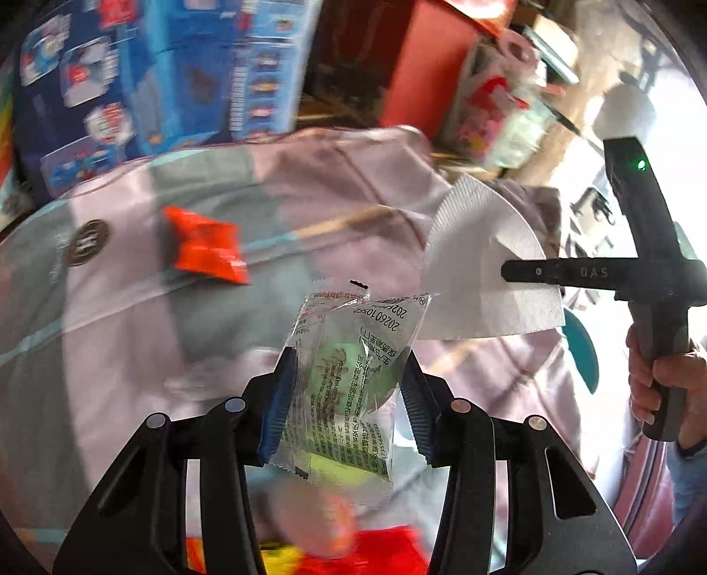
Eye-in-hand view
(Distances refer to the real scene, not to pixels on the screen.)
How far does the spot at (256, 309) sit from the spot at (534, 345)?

Approximately 33.3 cm.

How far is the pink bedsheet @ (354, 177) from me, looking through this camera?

Maybe 38.5 cm.

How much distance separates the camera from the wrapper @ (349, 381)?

Maybe 10.5 cm.

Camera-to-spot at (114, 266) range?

About 22.1 cm.

